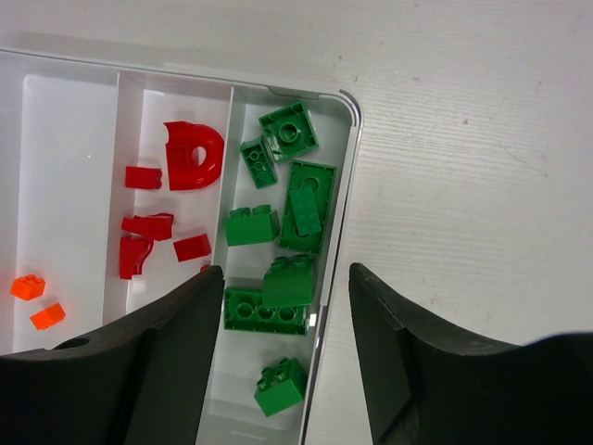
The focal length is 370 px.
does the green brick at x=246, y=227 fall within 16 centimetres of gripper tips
Yes.
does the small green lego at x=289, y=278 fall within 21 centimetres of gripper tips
Yes.
